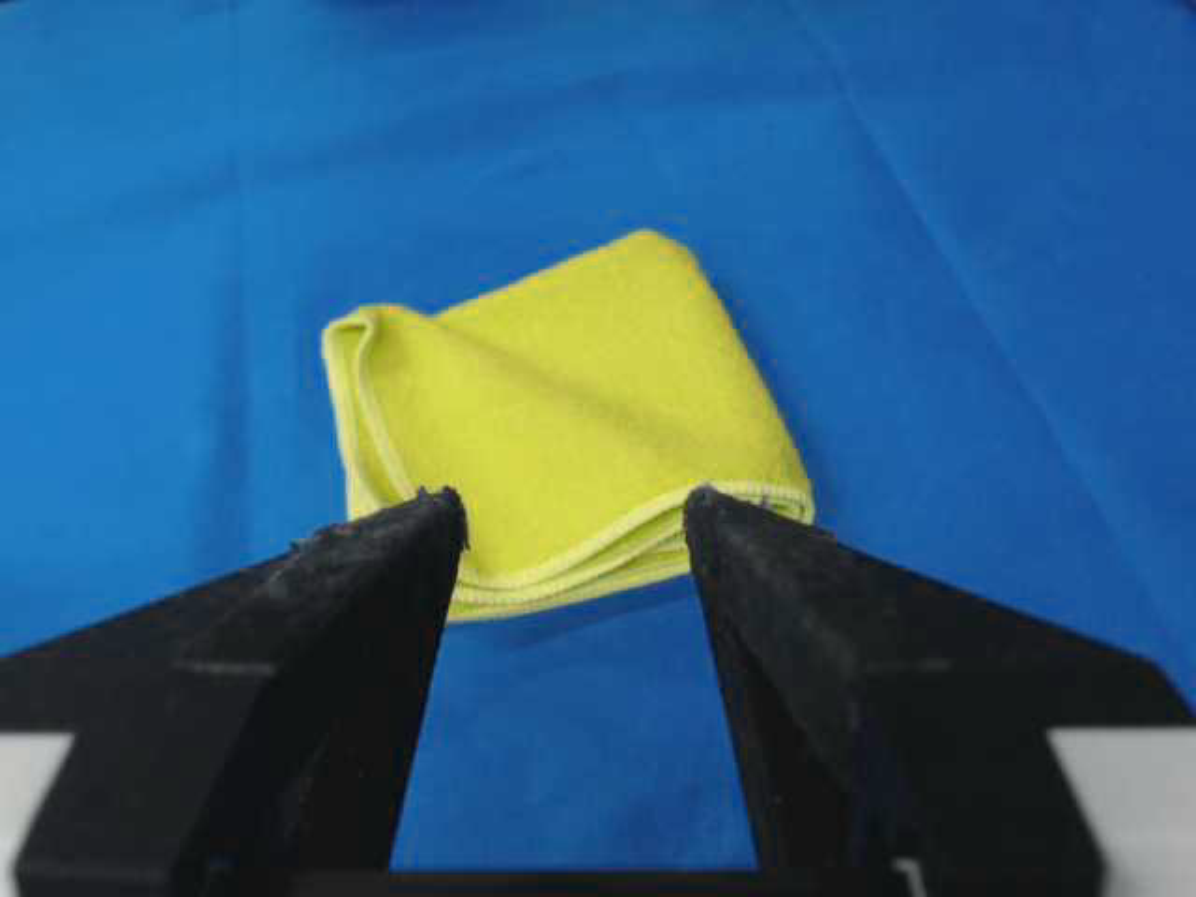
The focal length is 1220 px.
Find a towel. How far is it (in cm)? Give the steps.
Pixel: (591, 391)
Endpoints: (346, 489), (759, 375)
Apparent span = √((759 - 346)² + (489 - 375)²) = 428 px
Actual span ≈ 14.3 cm
Distance from the camera = focal length × actual span / apparent span = 1220 × 14.3 / 428 = 40.8 cm
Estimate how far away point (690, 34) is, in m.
0.63
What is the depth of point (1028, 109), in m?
0.55
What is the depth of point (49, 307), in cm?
52.1
